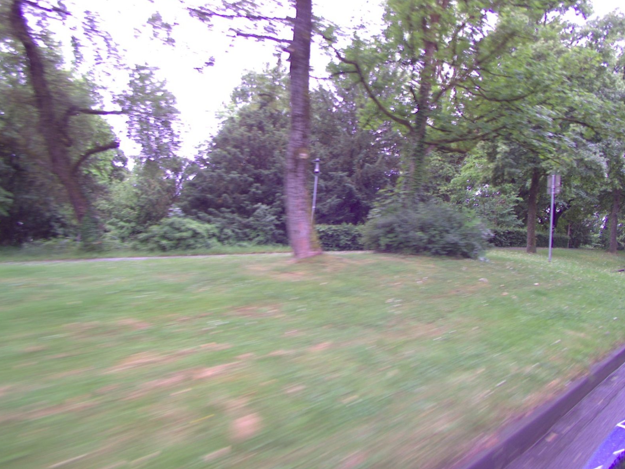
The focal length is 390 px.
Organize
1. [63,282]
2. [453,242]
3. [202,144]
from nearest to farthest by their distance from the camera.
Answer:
[63,282] < [453,242] < [202,144]

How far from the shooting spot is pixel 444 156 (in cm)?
2925

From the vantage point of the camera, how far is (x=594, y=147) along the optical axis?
15886 millimetres

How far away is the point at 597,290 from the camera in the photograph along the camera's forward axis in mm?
7733

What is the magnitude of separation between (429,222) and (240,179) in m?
13.3

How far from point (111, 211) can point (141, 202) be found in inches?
233

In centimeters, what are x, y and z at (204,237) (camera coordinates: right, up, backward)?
(-463, -13, -1685)

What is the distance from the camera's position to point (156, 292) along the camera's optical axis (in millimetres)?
5485

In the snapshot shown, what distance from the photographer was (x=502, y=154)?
54.1 feet

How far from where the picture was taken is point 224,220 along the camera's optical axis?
18.6 m

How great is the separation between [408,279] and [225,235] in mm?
12086

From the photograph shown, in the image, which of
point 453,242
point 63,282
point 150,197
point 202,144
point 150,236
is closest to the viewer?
point 63,282

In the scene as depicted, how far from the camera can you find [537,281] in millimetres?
8164

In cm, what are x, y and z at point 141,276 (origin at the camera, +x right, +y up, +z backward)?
(-279, -66, -644)

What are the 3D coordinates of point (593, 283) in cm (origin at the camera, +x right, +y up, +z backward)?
(616, -104, -860)

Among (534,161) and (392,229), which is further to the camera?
(534,161)

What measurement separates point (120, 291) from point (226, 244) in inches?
475

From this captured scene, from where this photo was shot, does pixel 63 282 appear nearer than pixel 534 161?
Yes

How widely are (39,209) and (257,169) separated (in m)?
12.3

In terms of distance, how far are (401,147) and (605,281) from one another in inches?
236

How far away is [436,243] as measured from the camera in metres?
9.61

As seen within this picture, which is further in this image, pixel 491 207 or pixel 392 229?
pixel 491 207

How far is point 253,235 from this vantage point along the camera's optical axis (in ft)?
62.0
